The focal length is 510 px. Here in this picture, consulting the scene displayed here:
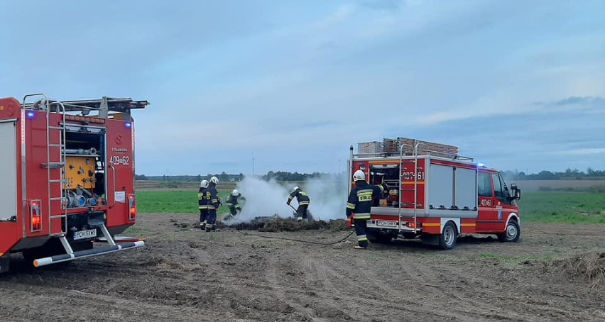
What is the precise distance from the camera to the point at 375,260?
36.1 feet

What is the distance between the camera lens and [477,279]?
879 cm

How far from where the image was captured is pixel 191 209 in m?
32.2

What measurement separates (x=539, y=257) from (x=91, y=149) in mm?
9626

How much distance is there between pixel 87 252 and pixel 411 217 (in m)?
7.59

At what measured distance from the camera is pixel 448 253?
1259 cm

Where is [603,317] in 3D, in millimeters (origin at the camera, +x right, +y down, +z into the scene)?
(3805, 1981, 6508)

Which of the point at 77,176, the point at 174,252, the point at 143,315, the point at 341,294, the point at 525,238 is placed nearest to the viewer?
the point at 143,315

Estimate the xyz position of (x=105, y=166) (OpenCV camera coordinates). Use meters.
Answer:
(-3.68, 0.10, 9.60)

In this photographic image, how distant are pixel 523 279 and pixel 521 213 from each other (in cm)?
2382

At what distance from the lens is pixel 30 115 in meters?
8.07

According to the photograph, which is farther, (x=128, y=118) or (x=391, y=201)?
(x=391, y=201)

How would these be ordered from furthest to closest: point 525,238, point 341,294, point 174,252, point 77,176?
point 525,238 > point 174,252 > point 77,176 > point 341,294

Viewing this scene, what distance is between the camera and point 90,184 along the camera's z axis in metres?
9.68

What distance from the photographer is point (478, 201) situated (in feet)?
48.1

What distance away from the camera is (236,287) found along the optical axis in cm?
808

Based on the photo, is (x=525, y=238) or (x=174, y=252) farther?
(x=525, y=238)

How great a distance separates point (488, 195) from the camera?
49.2ft

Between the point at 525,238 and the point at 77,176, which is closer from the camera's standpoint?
the point at 77,176

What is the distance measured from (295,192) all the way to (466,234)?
600 centimetres

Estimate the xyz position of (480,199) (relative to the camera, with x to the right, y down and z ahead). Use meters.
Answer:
(5.10, 1.11, 14.74)

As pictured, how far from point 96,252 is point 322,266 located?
417cm

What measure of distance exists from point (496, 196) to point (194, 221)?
1245cm
